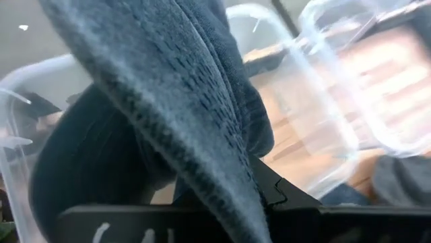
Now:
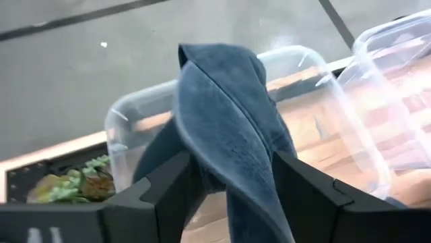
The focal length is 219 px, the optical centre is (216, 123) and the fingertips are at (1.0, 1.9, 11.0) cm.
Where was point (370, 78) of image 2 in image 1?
[320, 56]
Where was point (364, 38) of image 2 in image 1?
[311, 10]
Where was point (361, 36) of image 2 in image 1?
[306, 7]
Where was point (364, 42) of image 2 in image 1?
[312, 16]
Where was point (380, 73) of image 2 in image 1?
[331, 52]
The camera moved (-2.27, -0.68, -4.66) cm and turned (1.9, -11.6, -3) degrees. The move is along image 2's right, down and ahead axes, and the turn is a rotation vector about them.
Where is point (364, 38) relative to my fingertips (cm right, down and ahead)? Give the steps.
Match in image 1: (311, 10)
Lens distortion: small
Without the rotation = (311, 10) rotated by (-1.9, 11.6, 3) degrees = (374, 13)
Parallax in y = 13 - 38 = -25 px
Pixels from centre = 13 - 123 = -110 px
Depth = (focal length · move down - pixels from centre · move ahead) / parallax = (219 · (-0.68) - (-110) · (-4.66)) / (-25) = (-148.92 - 512.6) / (-25) = -661.52 / (-25) = 26.5 cm
Right of the camera ≈ 18.2 cm
Down from the camera ≈ -10.5 cm
Offset = (right, down, depth) - fingertips = (18.2, -10.5, 26.5) - (1.0, 1.9, 11.0) = (17.2, -12.4, 15.5) cm
Between the fingers? no
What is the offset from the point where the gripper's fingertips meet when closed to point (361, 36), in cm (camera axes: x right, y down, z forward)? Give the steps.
Match in image 1: (306, 7)
Lens distortion: small
Without the rotation = (306, 7) rotated by (-1.9, 11.6, 3) degrees = (368, 10)
Parallax in y = 10 - 36 = -26 px
Pixels from centre = 10 - 123 = -113 px
Depth = (focal length · move down - pixels from centre · move ahead) / parallax = (219 · (-0.68) - (-113) · (-4.66)) / (-26) = (-148.92 - 526.58) / (-26) = -675.5 / (-26) = 26.0 cm
Right of the camera ≈ 17.4 cm
Down from the camera ≈ -10.5 cm
Offset = (right, down, depth) - fingertips = (17.4, -10.5, 26.0) - (1.0, 1.9, 11.0) = (16.4, -12.4, 15.0) cm
Between the fingers? no
